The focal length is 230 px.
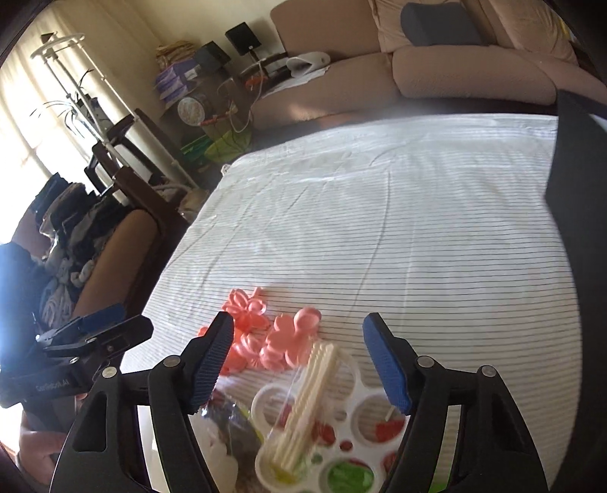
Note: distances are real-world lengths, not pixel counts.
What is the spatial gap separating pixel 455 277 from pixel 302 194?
20.9 cm

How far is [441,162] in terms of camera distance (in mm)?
218

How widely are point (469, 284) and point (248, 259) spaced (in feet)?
0.76

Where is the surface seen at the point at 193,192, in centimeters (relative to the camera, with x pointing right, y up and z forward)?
(-54.2, 30.5, 109.5)

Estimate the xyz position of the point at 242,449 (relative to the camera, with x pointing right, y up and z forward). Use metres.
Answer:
(-0.045, -0.160, 0.135)

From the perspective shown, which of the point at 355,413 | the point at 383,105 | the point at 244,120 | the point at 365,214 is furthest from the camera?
the point at 244,120

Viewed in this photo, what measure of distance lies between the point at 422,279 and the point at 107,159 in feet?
4.05

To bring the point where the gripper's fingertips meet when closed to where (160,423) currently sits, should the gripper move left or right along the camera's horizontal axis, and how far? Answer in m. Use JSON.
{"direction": "left", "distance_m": 0.039}

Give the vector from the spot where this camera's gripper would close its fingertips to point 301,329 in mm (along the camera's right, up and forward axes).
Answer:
(1, -19, 31)

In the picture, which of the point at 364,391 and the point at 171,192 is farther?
the point at 171,192

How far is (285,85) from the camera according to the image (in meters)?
0.84

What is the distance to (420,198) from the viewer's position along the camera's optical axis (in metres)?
0.21

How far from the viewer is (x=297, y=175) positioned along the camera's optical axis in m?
0.33

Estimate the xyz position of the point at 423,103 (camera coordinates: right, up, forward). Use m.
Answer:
(0.418, 0.497, 0.585)

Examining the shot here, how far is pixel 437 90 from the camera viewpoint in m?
0.52

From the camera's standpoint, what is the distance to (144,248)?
2.341 ft

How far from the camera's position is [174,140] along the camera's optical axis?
4.617 ft

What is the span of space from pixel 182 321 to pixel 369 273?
9.12 inches

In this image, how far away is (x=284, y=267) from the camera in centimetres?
23.9

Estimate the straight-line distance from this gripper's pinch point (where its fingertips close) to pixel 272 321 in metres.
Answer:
0.09

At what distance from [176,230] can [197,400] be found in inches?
35.10

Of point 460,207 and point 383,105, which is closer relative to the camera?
point 460,207

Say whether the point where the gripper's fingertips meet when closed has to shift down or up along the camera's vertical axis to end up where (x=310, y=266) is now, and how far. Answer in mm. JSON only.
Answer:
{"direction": "up", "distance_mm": 23}

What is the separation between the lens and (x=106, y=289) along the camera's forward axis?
0.58 m

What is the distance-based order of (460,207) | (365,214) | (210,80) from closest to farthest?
(460,207) → (365,214) → (210,80)

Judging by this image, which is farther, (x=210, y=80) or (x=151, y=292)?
(x=210, y=80)

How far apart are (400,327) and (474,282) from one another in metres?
0.07
